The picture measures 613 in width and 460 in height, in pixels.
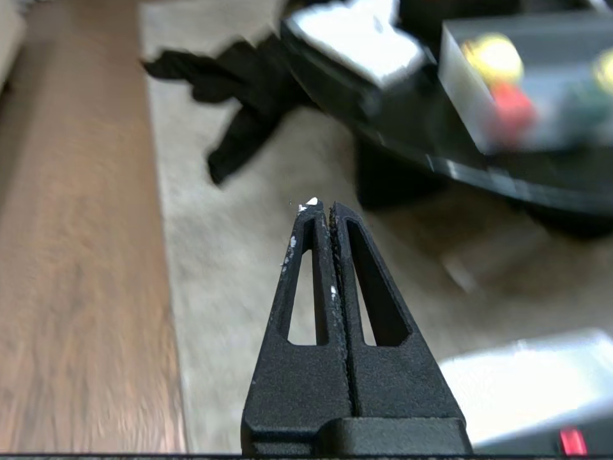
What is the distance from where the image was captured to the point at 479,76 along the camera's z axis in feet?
1.695

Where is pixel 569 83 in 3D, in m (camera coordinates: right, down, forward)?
(0.377, -0.211, 0.621)

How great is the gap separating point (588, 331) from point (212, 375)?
732mm

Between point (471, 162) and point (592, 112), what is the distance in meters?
0.147

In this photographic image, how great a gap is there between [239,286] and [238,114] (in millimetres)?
544

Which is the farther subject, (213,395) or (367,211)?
(367,211)

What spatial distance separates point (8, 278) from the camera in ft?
2.967

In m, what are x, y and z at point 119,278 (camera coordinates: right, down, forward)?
(-0.415, 0.108, 0.905)

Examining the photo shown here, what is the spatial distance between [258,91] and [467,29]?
717 millimetres

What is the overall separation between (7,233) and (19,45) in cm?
95.0

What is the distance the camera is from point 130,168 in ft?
3.671

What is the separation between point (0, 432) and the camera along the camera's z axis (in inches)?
27.99

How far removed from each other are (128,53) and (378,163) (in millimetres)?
1121

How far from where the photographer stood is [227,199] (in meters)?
1.043

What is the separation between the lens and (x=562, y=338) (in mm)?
824

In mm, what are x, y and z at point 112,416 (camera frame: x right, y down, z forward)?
(-349, 333, 728)

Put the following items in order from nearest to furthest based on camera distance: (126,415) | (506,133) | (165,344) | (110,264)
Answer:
(506,133) < (126,415) < (165,344) < (110,264)

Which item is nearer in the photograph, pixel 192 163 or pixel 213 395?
pixel 213 395

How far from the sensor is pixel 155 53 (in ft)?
4.928

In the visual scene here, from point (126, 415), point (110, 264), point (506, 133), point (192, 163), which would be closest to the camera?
point (506, 133)

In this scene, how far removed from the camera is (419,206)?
102.7cm

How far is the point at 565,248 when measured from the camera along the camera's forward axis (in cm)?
95.2

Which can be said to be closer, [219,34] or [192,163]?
[192,163]
